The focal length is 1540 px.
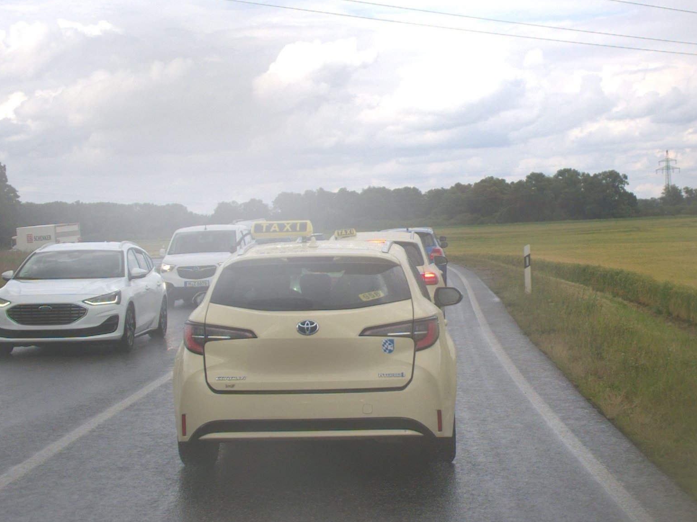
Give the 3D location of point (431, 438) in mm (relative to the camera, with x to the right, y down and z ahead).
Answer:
(482, 1023, 8914)

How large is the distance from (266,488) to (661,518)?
2.30m

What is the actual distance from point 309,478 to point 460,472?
903 mm

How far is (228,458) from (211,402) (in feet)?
1.63

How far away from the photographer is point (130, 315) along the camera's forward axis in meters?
20.1

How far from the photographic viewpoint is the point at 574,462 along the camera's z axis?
10020mm

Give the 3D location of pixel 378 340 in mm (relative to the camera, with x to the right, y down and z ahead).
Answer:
(174, 452, 8812)

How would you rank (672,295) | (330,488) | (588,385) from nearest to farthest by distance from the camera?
(330,488) → (588,385) → (672,295)

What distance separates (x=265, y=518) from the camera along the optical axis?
8654 millimetres

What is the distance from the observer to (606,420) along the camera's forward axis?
40.5ft

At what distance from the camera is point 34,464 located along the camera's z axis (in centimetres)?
1024

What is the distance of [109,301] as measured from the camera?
19.9 metres

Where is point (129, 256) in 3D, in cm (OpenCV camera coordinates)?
(-313, -7, 2211)

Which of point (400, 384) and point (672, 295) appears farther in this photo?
point (672, 295)

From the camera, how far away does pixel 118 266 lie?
2303 cm

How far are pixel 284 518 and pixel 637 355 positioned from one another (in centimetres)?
786

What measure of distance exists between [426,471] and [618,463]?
1.36 m

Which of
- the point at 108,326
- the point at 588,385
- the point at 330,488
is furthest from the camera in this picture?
the point at 108,326

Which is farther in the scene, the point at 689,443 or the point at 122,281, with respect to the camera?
the point at 122,281

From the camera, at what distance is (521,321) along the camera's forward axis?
23.9 metres

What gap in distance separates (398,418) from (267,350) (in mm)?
833

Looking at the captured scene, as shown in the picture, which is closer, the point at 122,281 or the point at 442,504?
the point at 442,504

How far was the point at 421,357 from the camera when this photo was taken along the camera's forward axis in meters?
8.83
